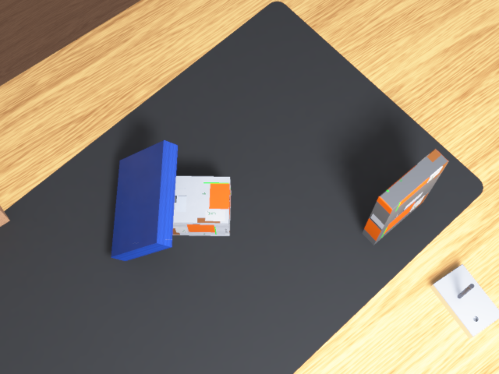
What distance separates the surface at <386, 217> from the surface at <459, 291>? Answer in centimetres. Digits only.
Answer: 13.5
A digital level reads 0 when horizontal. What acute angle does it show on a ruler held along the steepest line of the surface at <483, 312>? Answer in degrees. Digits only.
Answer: 0
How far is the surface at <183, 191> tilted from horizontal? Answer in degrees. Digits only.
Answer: 0
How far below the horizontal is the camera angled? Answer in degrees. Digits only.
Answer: 69
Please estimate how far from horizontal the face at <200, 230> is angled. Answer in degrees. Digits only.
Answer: 90
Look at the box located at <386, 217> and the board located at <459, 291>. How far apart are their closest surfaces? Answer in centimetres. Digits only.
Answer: 7.7
